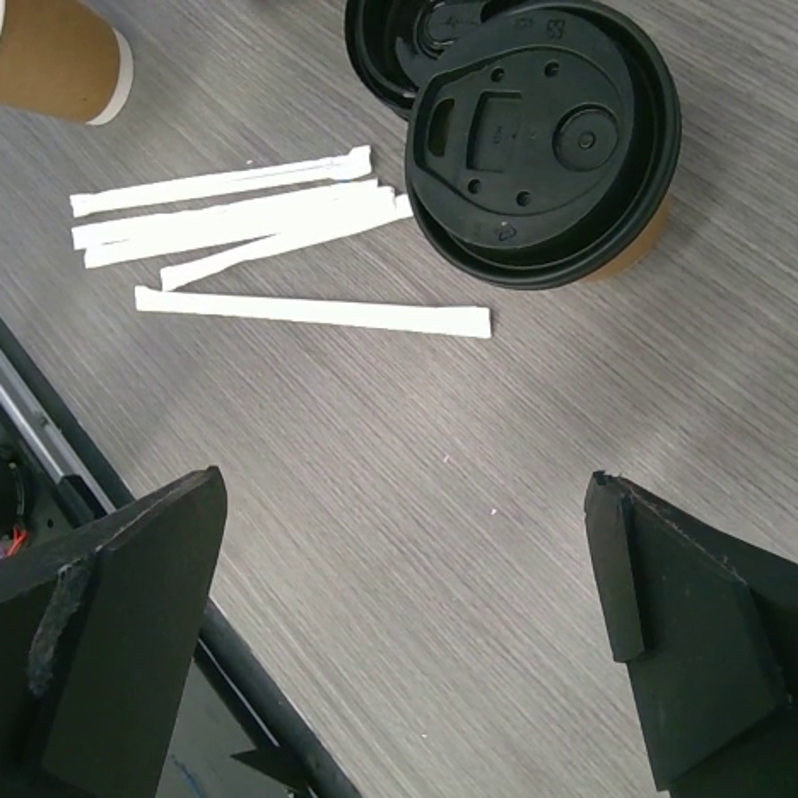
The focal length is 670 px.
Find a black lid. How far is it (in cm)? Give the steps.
Pixel: (545, 127)
Edges: (409, 144), (679, 144)
Apparent size = 679 - 409 = 270 px
Actual size ≈ 8.2 cm
Distance = focal length · actual size / apparent size = 670 · 8.2 / 270 = 20.3 cm
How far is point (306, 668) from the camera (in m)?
0.375
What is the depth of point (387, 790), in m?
0.353
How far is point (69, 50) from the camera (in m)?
0.377
